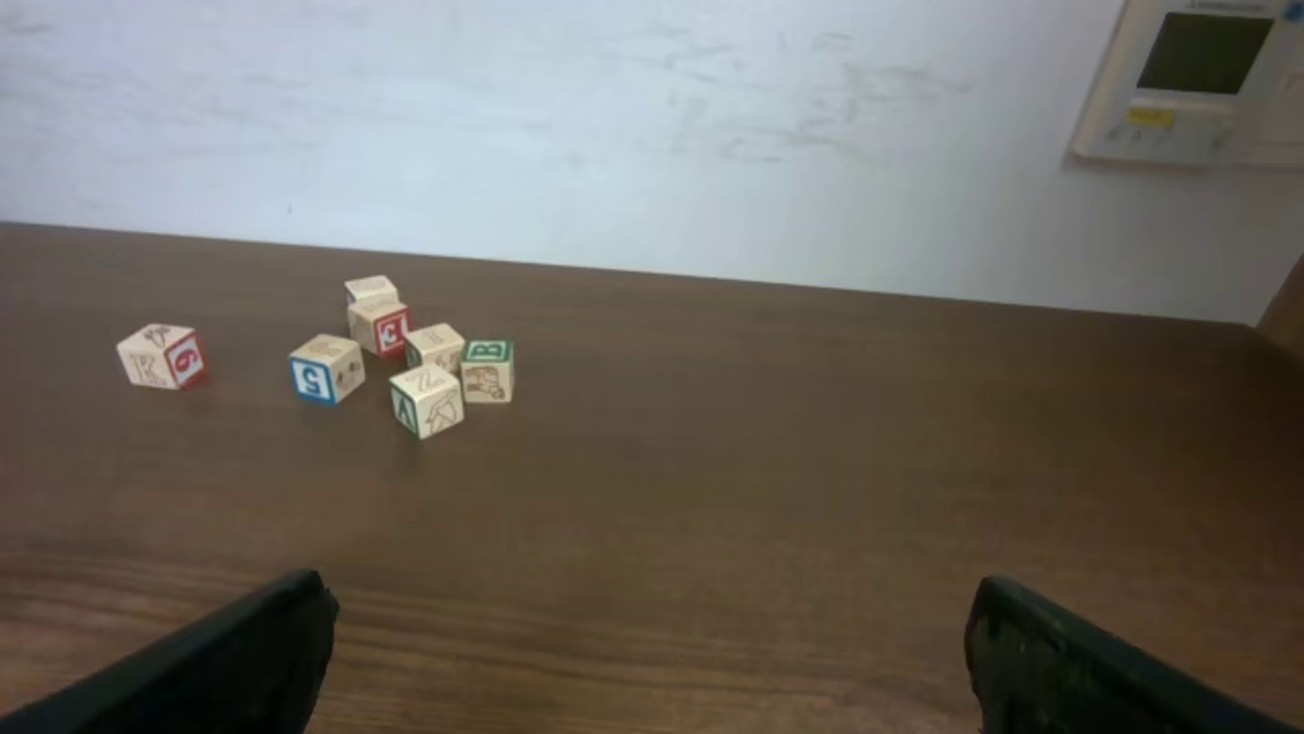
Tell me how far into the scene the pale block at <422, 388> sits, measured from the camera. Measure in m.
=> 0.383 m
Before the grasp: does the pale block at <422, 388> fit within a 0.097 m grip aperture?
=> yes
